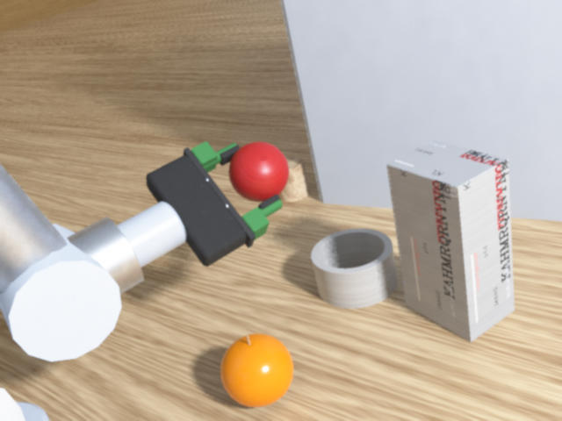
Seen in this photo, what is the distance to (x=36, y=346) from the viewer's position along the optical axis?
50.2cm

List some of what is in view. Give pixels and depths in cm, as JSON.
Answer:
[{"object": "box", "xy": [454, 236], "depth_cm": 55.6}]

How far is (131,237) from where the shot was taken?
557 mm

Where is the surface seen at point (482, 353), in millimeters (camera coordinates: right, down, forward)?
(191, 136, 587)

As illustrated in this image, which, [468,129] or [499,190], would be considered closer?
[499,190]

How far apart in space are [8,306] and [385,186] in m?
0.524

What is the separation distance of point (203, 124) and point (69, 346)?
35.88 inches

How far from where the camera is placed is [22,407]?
1.976ft

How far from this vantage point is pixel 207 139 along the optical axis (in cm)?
128.4

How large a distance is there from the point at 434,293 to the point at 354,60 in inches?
12.72

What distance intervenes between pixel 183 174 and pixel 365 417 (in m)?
0.283

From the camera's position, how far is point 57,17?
150.17 inches

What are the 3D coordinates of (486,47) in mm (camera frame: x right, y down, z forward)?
(231, -182, 695)

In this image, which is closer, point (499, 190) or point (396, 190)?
point (499, 190)

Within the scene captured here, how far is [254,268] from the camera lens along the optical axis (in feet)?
2.636

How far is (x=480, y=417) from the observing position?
0.523 metres

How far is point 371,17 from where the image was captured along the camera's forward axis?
0.744m

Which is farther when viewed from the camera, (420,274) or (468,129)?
(468,129)
